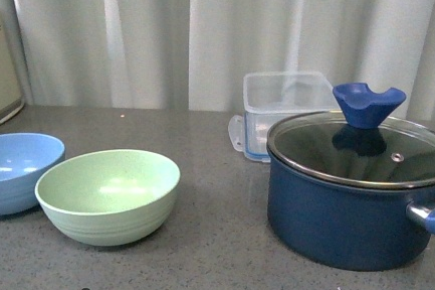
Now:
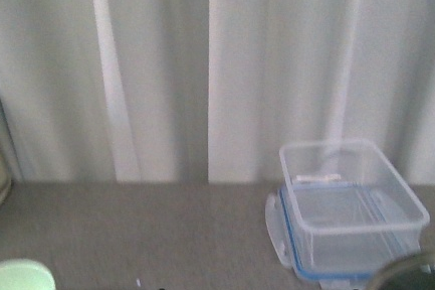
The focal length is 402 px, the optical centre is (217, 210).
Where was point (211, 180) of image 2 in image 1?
[190, 109]
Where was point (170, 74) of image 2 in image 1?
[159, 11]
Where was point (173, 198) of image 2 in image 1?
[157, 118]
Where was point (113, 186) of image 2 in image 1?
[108, 109]
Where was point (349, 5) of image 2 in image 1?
out of view
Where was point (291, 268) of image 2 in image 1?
[242, 151]
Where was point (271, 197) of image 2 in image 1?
[236, 116]
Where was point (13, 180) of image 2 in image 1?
[25, 103]
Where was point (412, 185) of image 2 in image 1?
hidden
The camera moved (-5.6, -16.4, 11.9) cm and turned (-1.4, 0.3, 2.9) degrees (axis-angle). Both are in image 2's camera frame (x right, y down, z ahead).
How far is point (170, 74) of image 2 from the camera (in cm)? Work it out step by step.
Same point in image 1: (159, 11)
Lens distortion: small
With the camera's turn undone = (159, 11) rotated by (1.4, -0.3, -2.9) degrees = (146, 2)
Disparity in y = 2 − 74 = -72 px
Pixels from centre = 2 − 210 = -208 px
Depth = (focal length × move down − pixels from centre × move ahead) / disparity = (402 × (-16.4) − (-208) × 11.9) / (-72) = (-6592.8 − (-2475.2)) / (-72) = -4117.6 / (-72) = 57.2 cm
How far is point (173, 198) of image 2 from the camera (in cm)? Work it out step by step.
Same point in image 1: (157, 118)
Lens distortion: small
With the camera's turn undone = (157, 118) rotated by (1.4, -0.3, -2.9) degrees = (150, 111)
Disparity in y = 111 − 198 = -87 px
Pixels from centre = 111 − 210 = -99 px
Depth = (focal length × move down − pixels from centre × move ahead) / disparity = (402 × (-16.4) − (-99) × 11.9) / (-87) = (-6592.8 − (-1178.1)) / (-87) = -5414.7 / (-87) = 62.2 cm
